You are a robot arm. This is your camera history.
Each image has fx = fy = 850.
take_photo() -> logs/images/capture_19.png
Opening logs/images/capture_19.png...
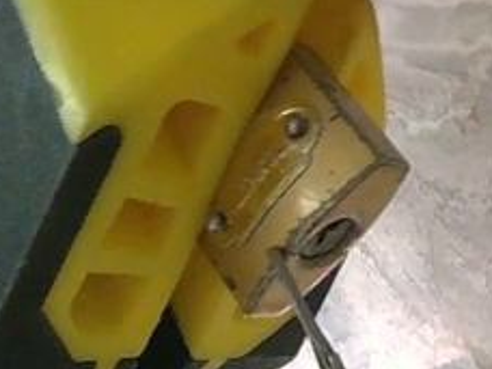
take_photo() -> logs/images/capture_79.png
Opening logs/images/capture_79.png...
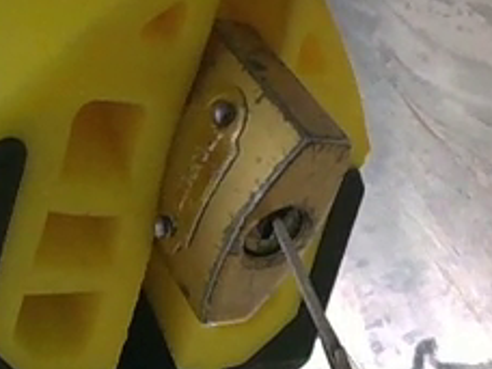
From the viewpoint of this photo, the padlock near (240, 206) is ninety-seven millimetres away.
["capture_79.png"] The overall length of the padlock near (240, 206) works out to thirty-three millimetres.
